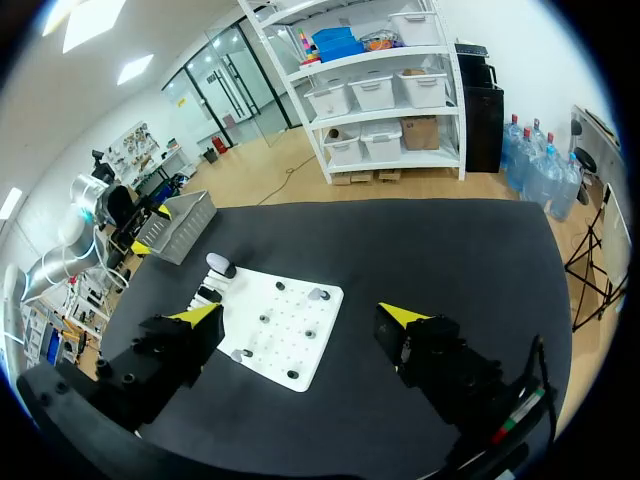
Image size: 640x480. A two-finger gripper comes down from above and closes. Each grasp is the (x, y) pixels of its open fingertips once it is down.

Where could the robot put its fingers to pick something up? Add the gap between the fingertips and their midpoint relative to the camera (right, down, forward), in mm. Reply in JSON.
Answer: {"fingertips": [[217, 278], [229, 258]], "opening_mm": 48, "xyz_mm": [-159, 68, 380]}

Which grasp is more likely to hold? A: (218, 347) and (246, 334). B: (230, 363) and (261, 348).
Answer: B

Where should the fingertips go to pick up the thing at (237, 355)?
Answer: [[241, 370], [250, 343]]

